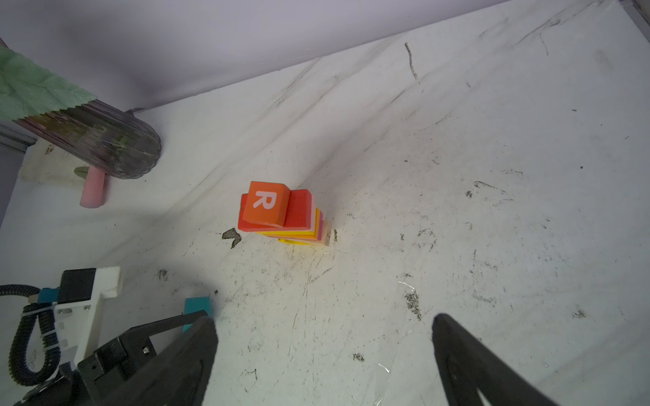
Range to the spot at 335,390, in centimetres?
Looks like 25.3 cm.
I'm wondering how far the spot at 335,390 is from the spot at 489,230. Answer in centimetres.
It's about 24.3 cm.
What is the direct line distance between the spot at 290,49 and the spot at 73,14, in centimetres?
About 31.4 cm.
What's the spatial distance between the spot at 579,49 and the spot at 258,15, in centimetres?
The distance is about 44.9 cm.
Give me the range from the camera to the spot at 446,134. Answer in centimetres.
It's roughly 31.0 cm from the lens.
Determine whether the spot at 290,49 or the spot at 489,230 is closer to the camera.
The spot at 489,230 is in front.
Guess how far the spot at 579,49 is from the lens. Answer in centimetres.
30.3 cm.
What's the camera depth reading for the spot at 73,14, in centimetres?
Roughly 33.0 cm.
